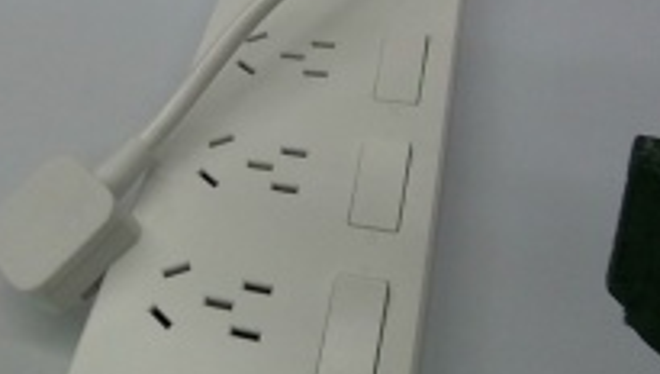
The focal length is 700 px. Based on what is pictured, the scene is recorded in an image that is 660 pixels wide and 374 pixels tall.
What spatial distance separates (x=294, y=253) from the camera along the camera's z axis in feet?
0.63

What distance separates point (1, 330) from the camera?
8.25 inches

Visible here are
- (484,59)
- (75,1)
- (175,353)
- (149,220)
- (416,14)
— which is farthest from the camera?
(75,1)

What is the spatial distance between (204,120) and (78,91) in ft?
0.24

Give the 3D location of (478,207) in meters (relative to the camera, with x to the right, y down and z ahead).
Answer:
(0.045, 0.006, 0.227)

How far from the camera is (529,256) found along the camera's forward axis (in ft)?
0.71

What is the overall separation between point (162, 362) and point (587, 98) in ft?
0.53

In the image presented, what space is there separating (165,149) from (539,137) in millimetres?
121

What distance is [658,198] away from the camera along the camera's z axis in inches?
3.58

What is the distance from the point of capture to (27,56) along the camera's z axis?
0.890 feet

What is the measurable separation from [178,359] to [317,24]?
120 mm

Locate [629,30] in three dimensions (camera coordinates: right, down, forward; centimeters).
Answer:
(10.5, -5.6, 26.1)

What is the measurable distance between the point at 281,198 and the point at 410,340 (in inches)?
2.06

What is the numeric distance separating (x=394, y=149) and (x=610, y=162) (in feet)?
0.24

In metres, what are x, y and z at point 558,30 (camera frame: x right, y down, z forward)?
(0.082, -0.057, 0.263)

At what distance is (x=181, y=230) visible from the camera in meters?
0.20

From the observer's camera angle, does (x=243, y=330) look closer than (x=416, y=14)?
Yes

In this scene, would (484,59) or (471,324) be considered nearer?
(471,324)

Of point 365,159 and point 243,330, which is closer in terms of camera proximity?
point 243,330

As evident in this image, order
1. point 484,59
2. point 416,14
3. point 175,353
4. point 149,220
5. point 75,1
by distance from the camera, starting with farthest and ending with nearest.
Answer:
point 75,1
point 484,59
point 416,14
point 149,220
point 175,353

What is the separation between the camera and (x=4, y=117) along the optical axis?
25.5cm

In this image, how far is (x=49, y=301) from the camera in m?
0.18

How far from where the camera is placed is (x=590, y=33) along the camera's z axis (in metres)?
0.26
